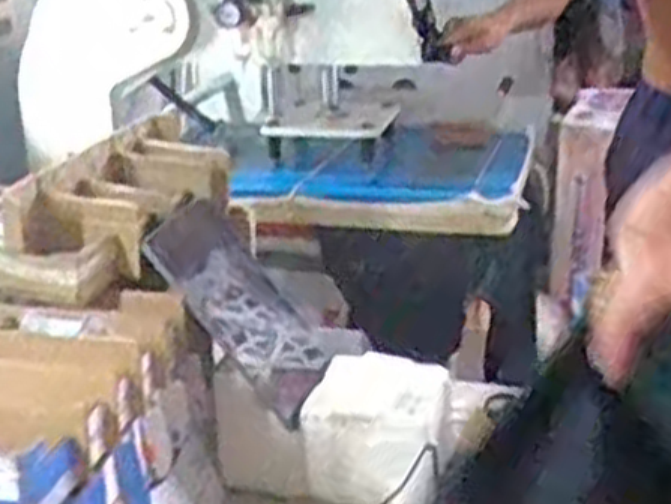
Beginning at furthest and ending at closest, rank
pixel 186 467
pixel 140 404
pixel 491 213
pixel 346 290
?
pixel 346 290 → pixel 491 213 → pixel 186 467 → pixel 140 404

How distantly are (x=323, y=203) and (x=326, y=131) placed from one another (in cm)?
21.5

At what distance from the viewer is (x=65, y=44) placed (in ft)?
6.048

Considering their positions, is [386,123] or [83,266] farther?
[386,123]

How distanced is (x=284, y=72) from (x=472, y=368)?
589 mm

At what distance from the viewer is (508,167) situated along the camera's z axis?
1983 mm

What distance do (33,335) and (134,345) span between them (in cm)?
10.7

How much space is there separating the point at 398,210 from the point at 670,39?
1021 millimetres

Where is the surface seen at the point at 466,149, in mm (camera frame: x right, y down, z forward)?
(230, -182, 1984)

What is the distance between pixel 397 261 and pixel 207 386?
589 millimetres

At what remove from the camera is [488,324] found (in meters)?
1.823

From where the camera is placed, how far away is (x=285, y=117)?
6.151 feet

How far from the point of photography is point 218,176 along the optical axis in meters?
1.353

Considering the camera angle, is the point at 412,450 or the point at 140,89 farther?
the point at 140,89

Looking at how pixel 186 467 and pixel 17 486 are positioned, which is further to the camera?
pixel 186 467

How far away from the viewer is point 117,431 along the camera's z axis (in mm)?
1010

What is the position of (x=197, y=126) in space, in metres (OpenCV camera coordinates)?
(-0.263, -0.238, 2.103)

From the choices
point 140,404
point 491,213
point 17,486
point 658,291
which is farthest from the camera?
point 491,213

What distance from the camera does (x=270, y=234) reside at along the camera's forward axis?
1.789 metres

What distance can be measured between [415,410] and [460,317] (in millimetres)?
637

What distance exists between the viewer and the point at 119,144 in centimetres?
137.5

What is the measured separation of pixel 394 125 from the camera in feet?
6.304

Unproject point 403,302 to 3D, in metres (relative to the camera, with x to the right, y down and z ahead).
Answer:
(0.109, 0.081, 1.819)
